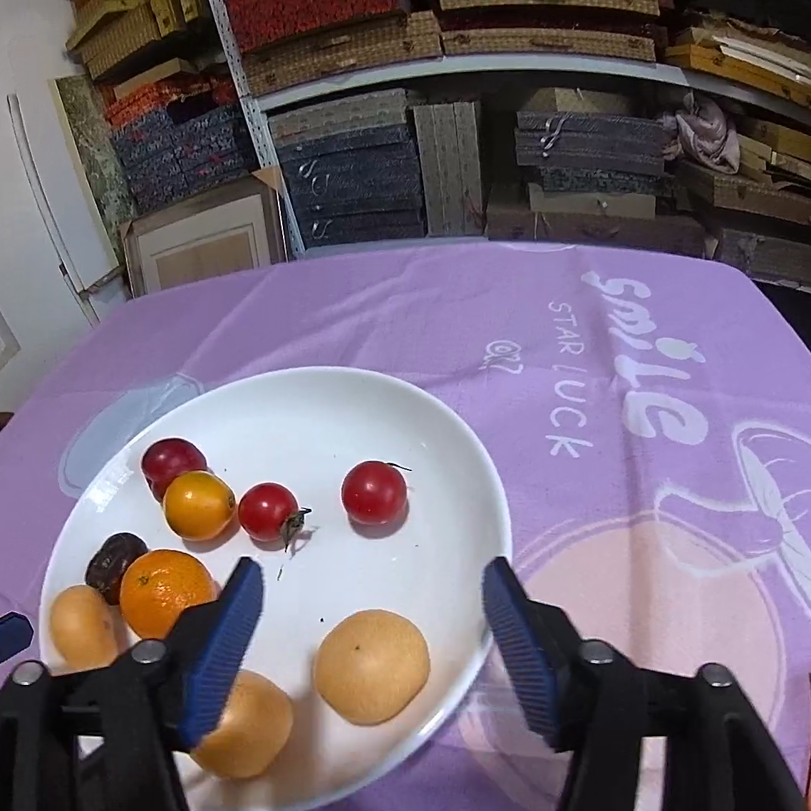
Prompt: what depth is the plate at
Report lengths in inches. Number only.
Response: 10.9

Prompt: How wide does the red tomato measure, in inches? Number only.
Response: 1.2

